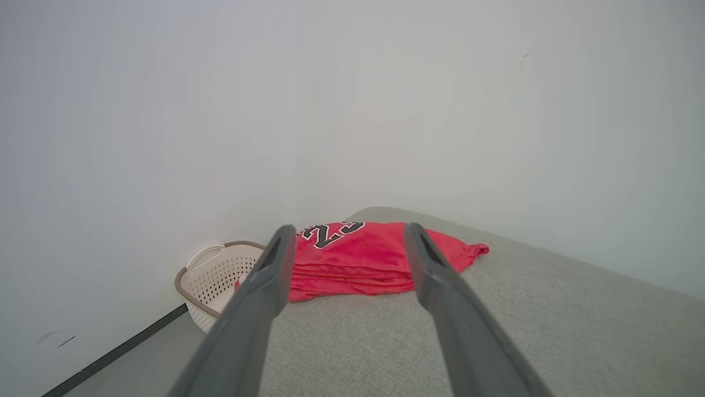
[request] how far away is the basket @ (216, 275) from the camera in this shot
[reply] 29.2 inches
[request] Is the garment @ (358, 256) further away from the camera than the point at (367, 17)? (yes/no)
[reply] no
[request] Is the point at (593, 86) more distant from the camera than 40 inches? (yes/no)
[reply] no
